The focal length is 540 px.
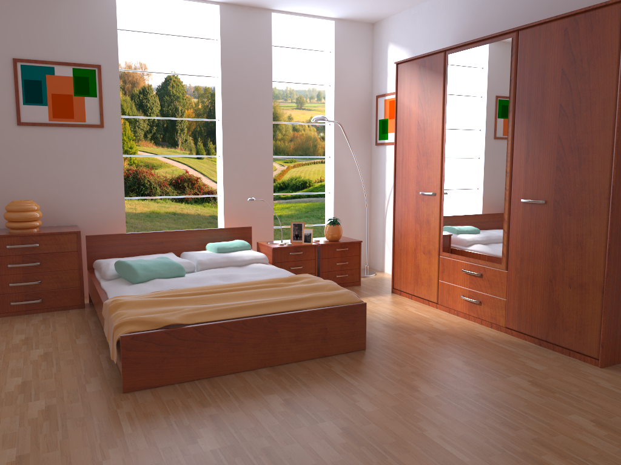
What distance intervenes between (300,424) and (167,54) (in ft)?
18.4

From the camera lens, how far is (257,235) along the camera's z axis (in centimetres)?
529

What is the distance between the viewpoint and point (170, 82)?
677cm

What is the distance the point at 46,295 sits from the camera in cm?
413

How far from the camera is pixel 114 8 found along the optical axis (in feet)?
14.7

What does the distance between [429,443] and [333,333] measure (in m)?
1.08

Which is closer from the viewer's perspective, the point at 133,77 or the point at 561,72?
the point at 561,72

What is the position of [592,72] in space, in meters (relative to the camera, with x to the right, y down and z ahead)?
(1.55, -0.88, 2.96)

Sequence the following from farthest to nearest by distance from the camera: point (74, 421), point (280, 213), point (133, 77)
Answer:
point (280, 213) > point (133, 77) > point (74, 421)

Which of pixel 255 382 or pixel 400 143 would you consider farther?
pixel 400 143

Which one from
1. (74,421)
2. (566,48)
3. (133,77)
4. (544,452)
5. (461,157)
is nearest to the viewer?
(544,452)

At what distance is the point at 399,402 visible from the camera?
2.57 metres

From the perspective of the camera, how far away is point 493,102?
3592mm

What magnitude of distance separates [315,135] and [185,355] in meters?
5.02

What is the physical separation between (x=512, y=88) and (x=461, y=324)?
164 centimetres

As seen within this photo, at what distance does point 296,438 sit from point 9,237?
289cm

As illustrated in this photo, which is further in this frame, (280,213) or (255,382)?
(280,213)

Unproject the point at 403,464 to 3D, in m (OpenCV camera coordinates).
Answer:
(0.35, 0.88, 2.04)

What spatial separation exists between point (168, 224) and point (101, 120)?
258 centimetres

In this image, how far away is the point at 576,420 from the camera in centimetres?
239

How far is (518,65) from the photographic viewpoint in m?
3.40

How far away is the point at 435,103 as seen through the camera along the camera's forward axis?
413 centimetres

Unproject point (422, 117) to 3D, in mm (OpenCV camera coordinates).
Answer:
(892, -911, 4263)
